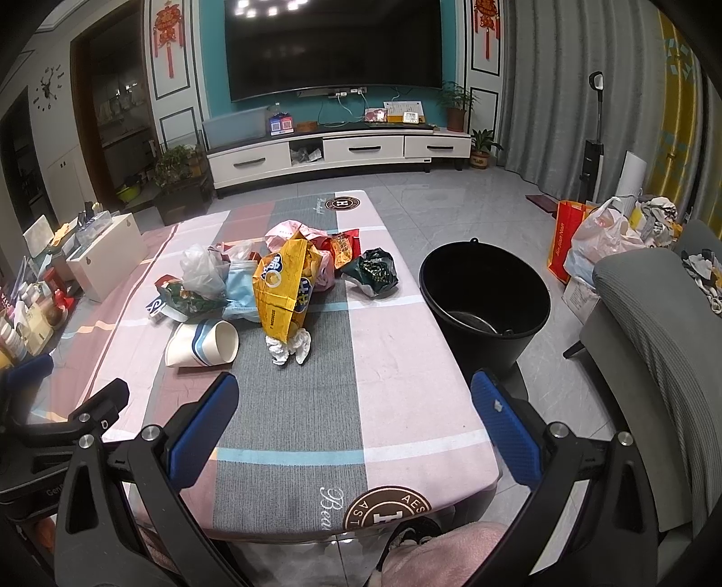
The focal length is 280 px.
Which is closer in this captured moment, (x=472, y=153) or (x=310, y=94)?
(x=310, y=94)

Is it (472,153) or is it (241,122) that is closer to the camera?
(241,122)

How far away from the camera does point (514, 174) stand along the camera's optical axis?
2197 millimetres

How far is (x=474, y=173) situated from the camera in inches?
82.56

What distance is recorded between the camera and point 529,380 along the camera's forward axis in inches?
27.80

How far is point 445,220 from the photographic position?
4.738 feet

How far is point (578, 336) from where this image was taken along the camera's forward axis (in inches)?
31.43

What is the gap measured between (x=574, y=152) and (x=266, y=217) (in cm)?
221.6

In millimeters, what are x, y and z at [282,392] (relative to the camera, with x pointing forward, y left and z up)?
(291, 85, -111)

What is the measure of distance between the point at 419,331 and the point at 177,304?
12.71 inches

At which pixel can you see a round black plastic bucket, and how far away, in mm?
(485, 303), 521 mm

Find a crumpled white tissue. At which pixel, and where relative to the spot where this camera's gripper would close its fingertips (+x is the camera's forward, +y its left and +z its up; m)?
(289, 347), offset (0.186, 0.081, -0.027)

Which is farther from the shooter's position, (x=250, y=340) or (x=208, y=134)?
(x=208, y=134)

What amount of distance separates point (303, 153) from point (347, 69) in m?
0.771

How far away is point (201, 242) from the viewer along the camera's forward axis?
21.57 inches

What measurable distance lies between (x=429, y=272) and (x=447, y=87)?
2247 mm

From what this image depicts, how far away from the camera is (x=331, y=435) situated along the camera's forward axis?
25.4cm

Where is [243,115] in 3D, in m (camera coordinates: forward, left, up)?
(1.531, 0.794, 1.239)

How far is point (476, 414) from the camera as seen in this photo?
0.853ft

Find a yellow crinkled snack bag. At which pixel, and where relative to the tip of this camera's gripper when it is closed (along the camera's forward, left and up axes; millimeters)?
(284,289), offset (163, 79, 41)
